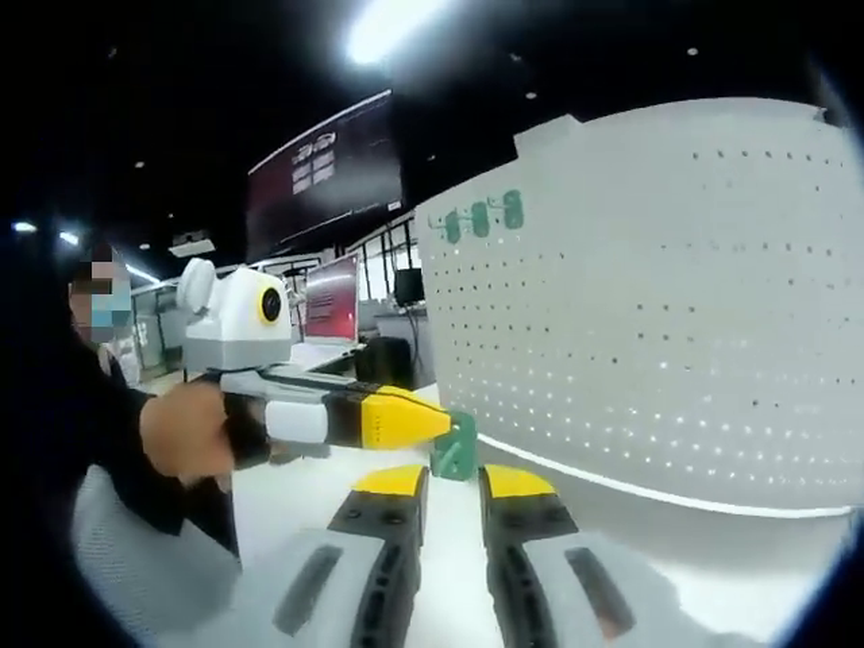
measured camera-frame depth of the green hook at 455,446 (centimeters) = 14.6
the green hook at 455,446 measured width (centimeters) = 2.4
